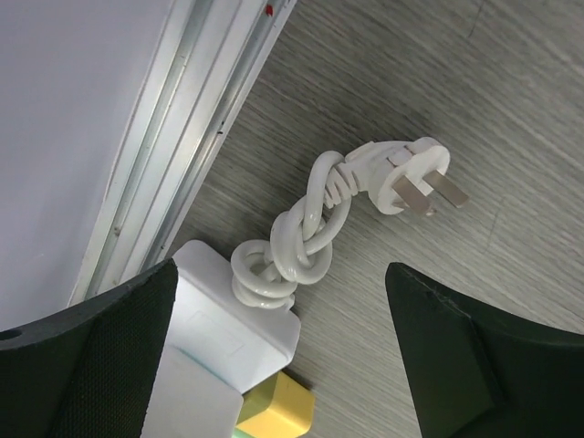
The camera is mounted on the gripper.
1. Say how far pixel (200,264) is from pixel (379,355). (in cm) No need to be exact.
12 centimeters
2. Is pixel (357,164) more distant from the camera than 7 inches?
no
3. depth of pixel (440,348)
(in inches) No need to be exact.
4 inches
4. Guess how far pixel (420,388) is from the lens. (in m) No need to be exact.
0.11 meters
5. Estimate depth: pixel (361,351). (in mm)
210 millimeters
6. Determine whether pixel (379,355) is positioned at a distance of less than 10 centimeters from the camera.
no
